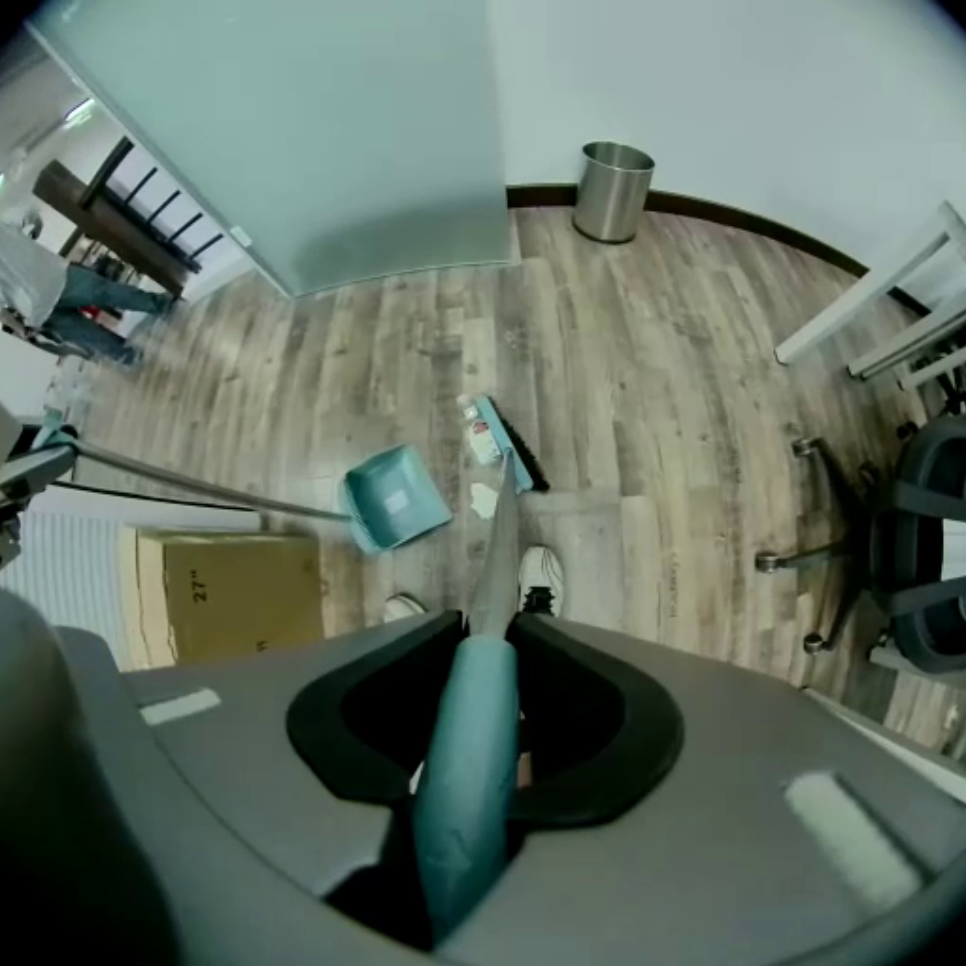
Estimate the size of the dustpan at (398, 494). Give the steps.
Real size: about 23.1 cm
Opposite edges: (351, 517), (431, 479)
Apparent size = sqrt((431 - 351)^2 + (517 - 479)^2) = 89 px
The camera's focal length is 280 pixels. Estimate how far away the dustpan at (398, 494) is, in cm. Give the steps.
Distance = focal length * real size / apparent size = 280 * 23.1 / 89 = 72.7 cm
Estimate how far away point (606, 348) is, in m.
0.742
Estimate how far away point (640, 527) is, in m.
0.660
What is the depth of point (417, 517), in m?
0.705
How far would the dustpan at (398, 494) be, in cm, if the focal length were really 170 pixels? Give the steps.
Distance = focal length * real size / apparent size = 170 * 23.1 / 89 = 44.1 cm
